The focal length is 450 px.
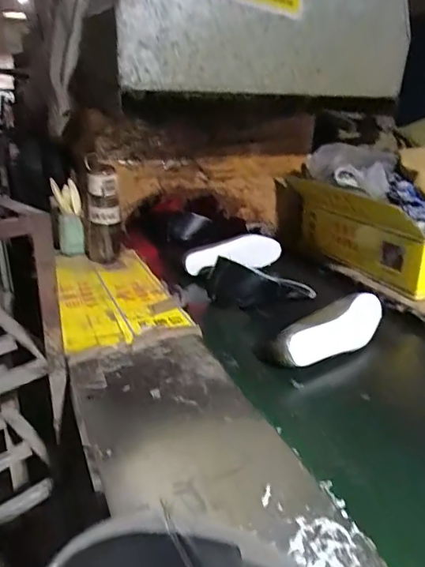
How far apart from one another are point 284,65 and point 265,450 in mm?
668

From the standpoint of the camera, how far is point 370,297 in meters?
0.832

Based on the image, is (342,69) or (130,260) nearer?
(342,69)

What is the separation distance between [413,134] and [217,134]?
990 mm

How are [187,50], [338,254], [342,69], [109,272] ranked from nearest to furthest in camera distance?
[187,50] → [342,69] → [109,272] → [338,254]

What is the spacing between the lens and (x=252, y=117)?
3.839 ft

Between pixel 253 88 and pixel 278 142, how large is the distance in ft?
1.586

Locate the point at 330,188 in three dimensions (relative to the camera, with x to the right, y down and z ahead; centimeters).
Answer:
(26.5, -21.3, 101.1)

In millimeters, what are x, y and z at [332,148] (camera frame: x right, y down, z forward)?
(291, -328, 1090)

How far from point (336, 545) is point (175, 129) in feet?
3.061

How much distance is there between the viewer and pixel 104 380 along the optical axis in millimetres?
641

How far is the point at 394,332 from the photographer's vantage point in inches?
34.66

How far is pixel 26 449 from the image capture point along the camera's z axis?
0.782m

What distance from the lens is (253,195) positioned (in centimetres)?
120.3

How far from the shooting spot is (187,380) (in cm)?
66.1

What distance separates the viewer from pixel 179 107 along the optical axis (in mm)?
1004

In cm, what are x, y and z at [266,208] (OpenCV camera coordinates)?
(14.8, -20.6, 122.9)

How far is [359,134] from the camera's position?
1.709 meters

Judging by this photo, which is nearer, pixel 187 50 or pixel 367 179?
pixel 187 50

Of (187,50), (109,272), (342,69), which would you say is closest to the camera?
(187,50)

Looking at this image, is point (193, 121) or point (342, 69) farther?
point (193, 121)

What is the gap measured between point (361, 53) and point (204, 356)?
68.5cm

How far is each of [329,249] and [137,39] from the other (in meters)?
0.703
